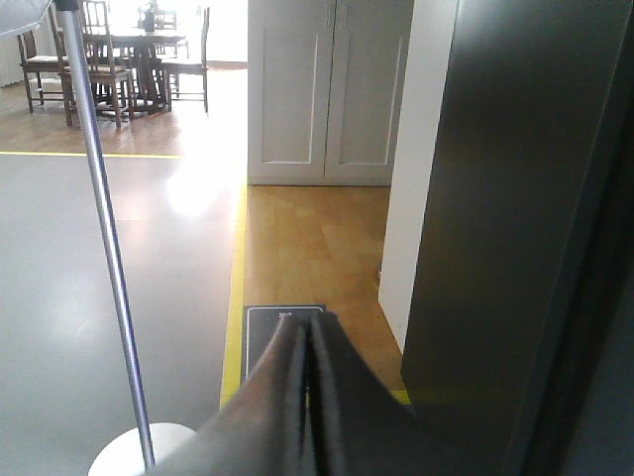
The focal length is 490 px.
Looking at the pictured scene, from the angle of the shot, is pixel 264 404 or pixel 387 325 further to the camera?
pixel 387 325

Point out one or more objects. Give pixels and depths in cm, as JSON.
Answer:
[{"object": "dark panel", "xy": [495, 198], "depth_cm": 90.0}]

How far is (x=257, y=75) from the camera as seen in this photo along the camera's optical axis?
2.901 m

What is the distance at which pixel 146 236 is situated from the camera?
94.78 inches

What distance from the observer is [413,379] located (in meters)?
1.389

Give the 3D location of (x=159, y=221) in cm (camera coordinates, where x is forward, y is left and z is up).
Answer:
(258.4, 77.2, -2.1)

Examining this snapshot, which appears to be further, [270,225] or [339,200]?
[339,200]

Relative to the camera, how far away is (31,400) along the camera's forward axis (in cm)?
139.2

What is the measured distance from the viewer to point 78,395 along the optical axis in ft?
4.640

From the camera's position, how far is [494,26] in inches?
35.85

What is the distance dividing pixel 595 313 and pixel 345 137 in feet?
9.353

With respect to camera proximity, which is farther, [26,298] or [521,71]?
[26,298]

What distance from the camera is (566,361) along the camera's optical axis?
0.330 m

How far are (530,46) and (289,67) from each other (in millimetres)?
2237

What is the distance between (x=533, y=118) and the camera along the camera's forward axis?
0.786 meters

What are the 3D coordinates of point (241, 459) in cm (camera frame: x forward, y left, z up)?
(6.1, 0.8, -3.0)

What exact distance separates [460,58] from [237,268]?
1.367m

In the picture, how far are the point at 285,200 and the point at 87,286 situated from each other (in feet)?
4.150
